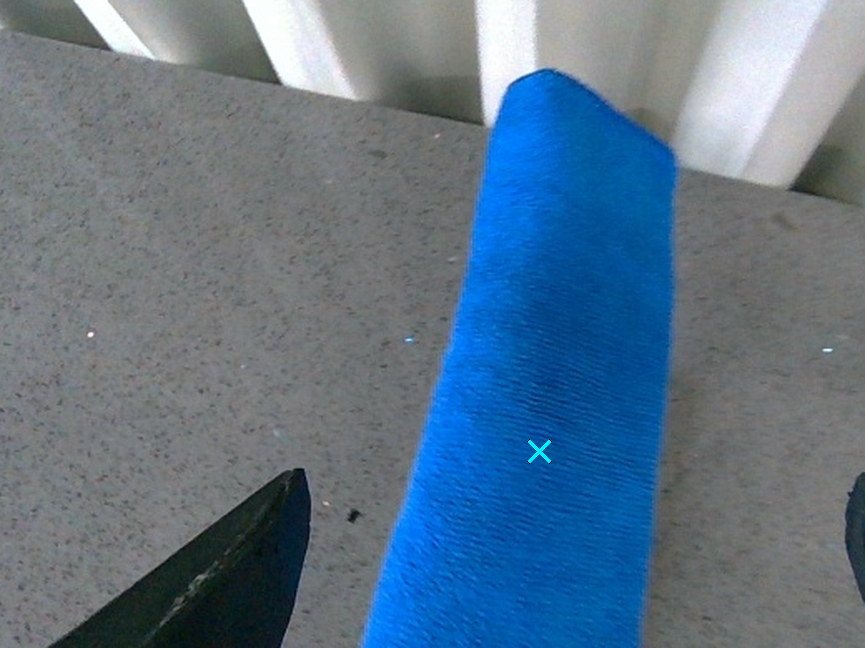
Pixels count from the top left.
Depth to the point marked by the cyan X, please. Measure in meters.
Looks like 0.248 m.
